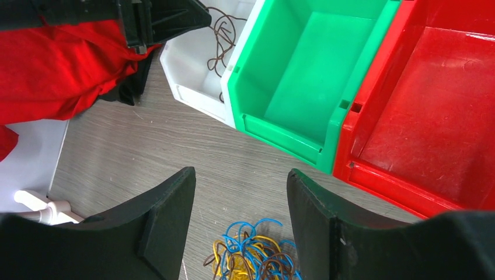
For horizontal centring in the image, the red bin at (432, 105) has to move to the left.
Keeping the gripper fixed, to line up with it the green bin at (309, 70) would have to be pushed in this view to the left.
